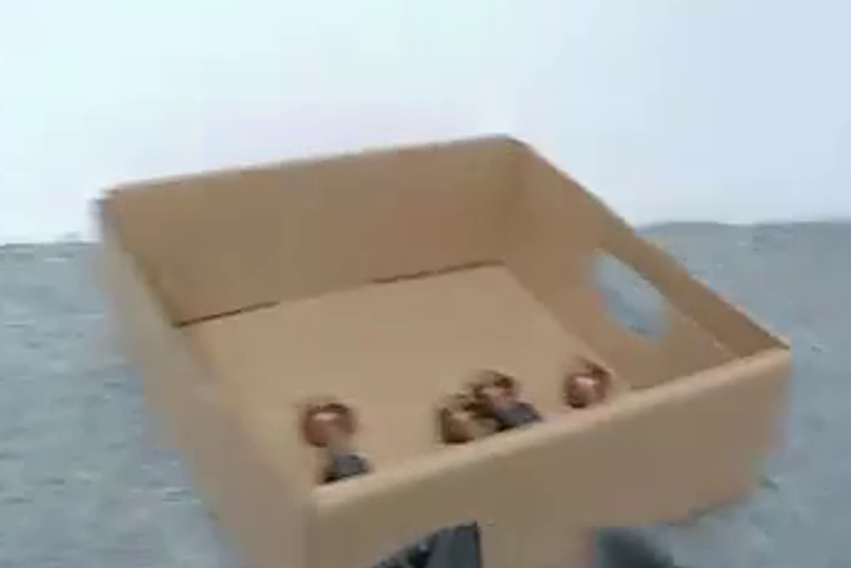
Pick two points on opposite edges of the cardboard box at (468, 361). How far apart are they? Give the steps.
Actual size: about 22.2 cm
Edge pixels: (152, 406), (754, 322)
Size in pixels = sqrt((754 - 152)^2 + (406 - 322)^2) = 608 px
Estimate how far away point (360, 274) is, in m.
0.50
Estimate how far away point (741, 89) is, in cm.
58.2
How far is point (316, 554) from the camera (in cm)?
30.7
